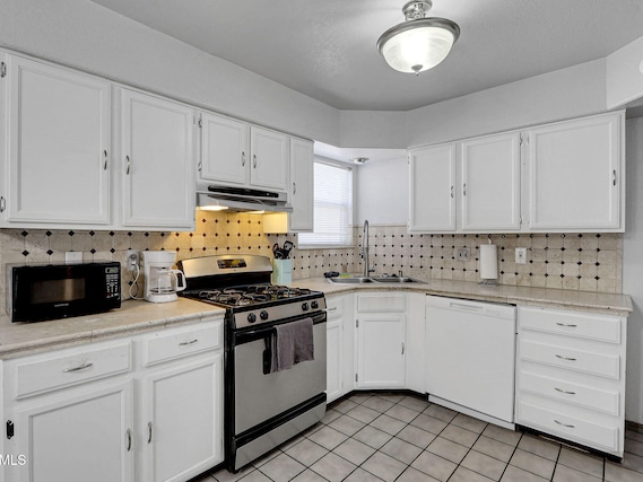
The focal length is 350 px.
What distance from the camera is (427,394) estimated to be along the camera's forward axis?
9.75 feet

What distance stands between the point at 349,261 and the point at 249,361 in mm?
2133

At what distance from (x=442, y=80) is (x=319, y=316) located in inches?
78.9

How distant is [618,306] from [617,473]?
3.10ft

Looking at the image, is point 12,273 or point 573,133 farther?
point 573,133

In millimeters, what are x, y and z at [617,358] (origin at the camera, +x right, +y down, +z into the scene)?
(1748, 696, 2160)

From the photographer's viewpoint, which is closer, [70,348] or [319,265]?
[70,348]

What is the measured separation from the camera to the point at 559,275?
9.35ft

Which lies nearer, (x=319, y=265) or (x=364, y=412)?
(x=364, y=412)

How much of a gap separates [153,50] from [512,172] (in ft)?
8.64

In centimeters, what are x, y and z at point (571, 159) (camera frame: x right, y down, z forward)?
(174, -57, 254)

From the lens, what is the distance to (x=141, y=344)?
1677mm

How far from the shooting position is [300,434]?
2.43m

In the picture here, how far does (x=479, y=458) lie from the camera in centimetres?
219

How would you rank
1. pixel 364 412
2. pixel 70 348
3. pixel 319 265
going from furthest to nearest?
pixel 319 265, pixel 364 412, pixel 70 348

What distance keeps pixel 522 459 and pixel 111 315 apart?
8.28 feet

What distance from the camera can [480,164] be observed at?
9.65 ft

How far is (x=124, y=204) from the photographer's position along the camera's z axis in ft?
6.38

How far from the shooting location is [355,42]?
2166mm

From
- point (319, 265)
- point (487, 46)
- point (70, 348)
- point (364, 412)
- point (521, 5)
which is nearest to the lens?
point (70, 348)

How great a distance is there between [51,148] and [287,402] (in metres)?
1.96

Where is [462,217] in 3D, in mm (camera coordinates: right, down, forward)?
(1185, -200, 3026)

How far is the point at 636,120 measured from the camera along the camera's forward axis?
2581 mm
